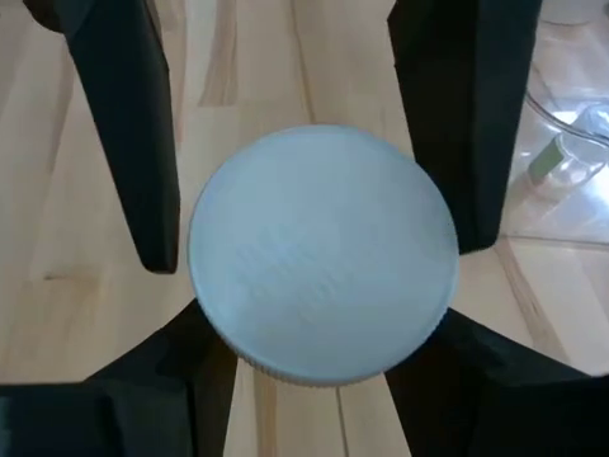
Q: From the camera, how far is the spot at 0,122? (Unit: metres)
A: 0.286m
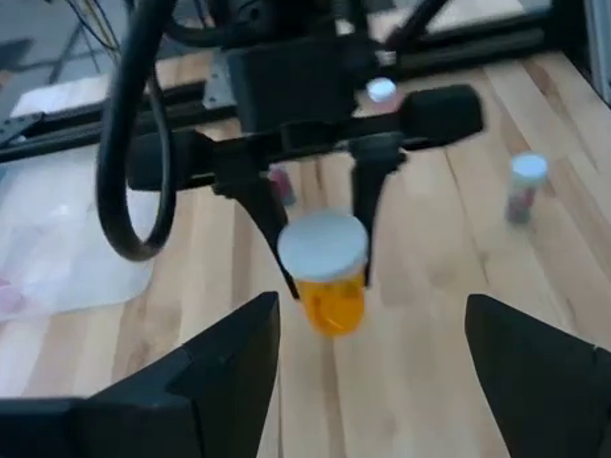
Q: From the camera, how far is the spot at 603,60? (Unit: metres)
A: 0.425m
